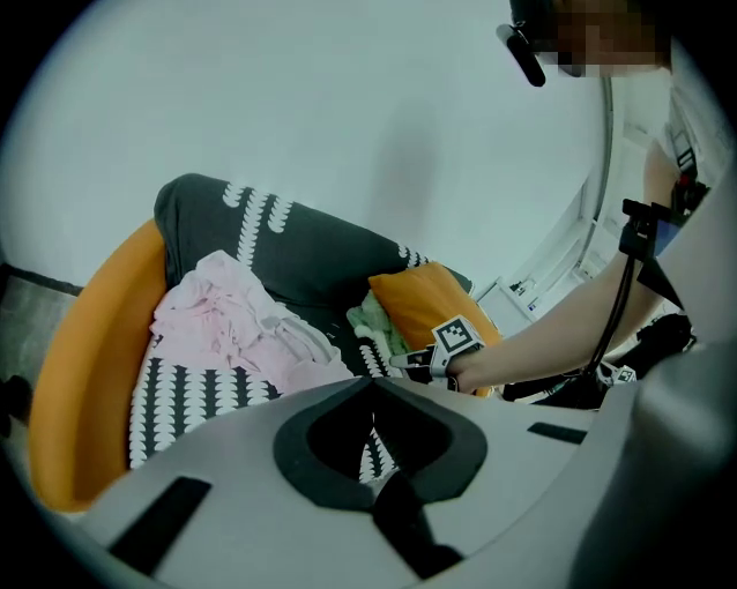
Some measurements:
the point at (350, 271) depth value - 573 millimeters
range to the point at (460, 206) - 655 millimeters
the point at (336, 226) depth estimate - 496 millimeters
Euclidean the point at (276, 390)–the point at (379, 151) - 645 millimeters
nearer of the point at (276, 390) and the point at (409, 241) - the point at (276, 390)
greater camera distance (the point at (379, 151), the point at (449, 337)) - the point at (379, 151)
